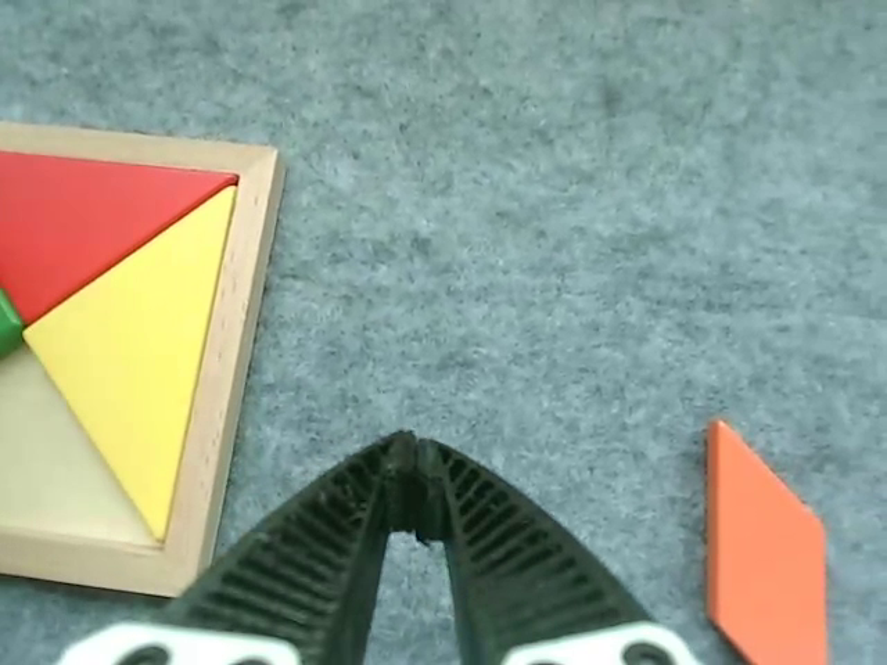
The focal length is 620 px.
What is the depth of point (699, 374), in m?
0.167
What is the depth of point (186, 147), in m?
0.176
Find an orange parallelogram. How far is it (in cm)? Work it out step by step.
Position in the image: (765, 547)
Opposite edges: (707, 542), (825, 542)
Span in the image = 825 − 707 = 118 px
Actual span ≈ 2.7 cm
Depth = focal length × actual span / span in the image = 620 × 2.7 / 118 = 14.2 cm
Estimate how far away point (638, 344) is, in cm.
16.9
